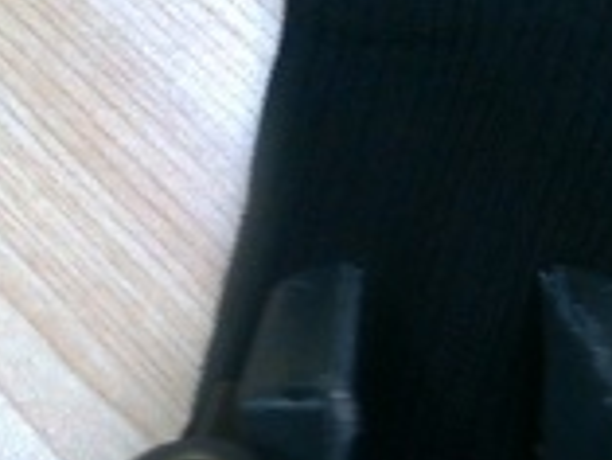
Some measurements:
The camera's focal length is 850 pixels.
1. For this image, determine the depth of the surface at (231, 259). Answer in inches. Round it. Return JSON.
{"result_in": 5}
2. For this image, determine the depth of the surface at (165, 165). Answer in inches. Round it. Return JSON.
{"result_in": 5}
3. For this image, determine the depth of the surface at (103, 415). Answer in inches. Round it. Return JSON.
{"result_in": 4}
4. For this image, determine the depth of the surface at (239, 87). Answer in inches. Round it. Return JSON.
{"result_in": 5}
5. For this image, determine the depth of the surface at (153, 72). Answer in inches. Round it. Return JSON.
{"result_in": 5}
